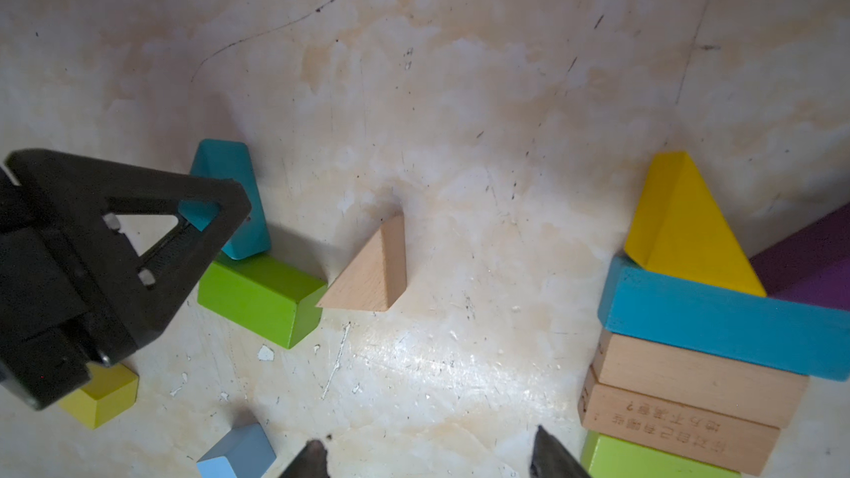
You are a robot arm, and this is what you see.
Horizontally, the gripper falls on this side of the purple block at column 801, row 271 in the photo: left
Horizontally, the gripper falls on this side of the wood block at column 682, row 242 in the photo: left
